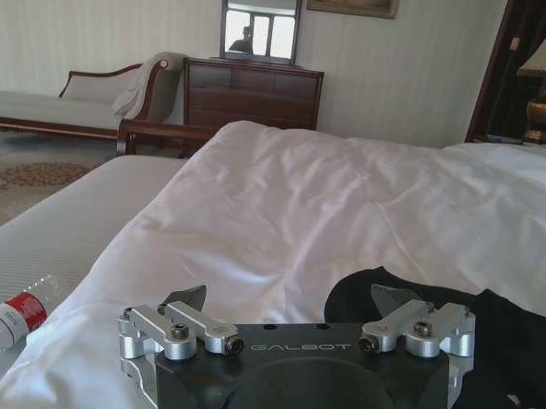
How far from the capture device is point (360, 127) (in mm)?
3595

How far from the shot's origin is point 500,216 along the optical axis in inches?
33.38

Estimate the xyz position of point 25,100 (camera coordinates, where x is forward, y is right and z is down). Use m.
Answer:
(3.076, -2.115, -0.887)

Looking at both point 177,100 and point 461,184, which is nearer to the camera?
point 461,184

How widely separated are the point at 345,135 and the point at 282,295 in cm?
331.3

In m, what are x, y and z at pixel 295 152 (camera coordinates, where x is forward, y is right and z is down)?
(1.230, 0.076, -0.175)

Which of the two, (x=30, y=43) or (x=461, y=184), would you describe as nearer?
(x=461, y=184)

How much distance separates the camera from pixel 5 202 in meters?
2.063

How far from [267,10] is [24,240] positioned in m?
3.001

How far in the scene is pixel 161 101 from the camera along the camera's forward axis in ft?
9.919

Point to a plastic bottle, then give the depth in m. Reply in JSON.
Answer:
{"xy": [10, 320], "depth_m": 0.537}

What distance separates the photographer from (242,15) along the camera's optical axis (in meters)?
3.223

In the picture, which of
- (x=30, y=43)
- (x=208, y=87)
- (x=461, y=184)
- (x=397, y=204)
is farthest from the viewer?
(x=30, y=43)

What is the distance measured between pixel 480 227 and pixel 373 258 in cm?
32.4

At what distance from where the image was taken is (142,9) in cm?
324.1

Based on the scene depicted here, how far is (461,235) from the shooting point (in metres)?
0.721

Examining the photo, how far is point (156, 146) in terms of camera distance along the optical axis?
3579 mm

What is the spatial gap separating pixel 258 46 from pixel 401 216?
2967 millimetres

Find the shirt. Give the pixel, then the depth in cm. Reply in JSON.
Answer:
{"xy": [499, 337], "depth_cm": 43.8}
